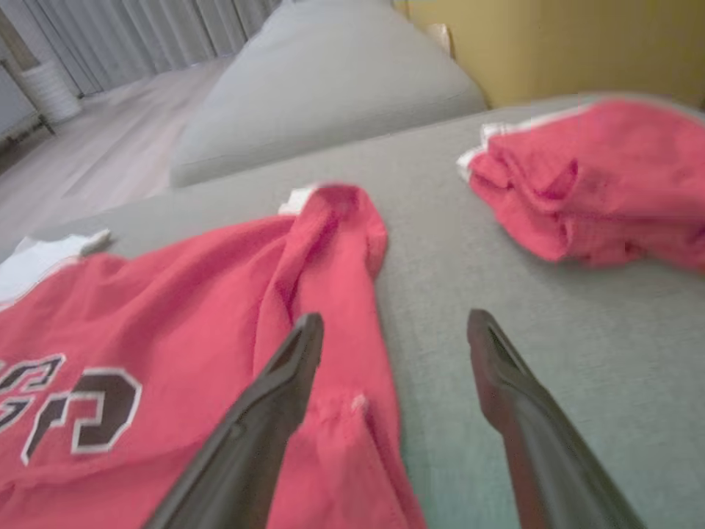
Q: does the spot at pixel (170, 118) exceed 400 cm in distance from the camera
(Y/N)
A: N
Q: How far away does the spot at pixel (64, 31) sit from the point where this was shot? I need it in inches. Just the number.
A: 129.9
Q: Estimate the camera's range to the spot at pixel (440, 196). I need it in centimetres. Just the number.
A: 28.3
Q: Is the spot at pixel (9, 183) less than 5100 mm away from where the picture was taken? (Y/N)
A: Y
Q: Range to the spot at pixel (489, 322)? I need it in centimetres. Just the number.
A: 9.6
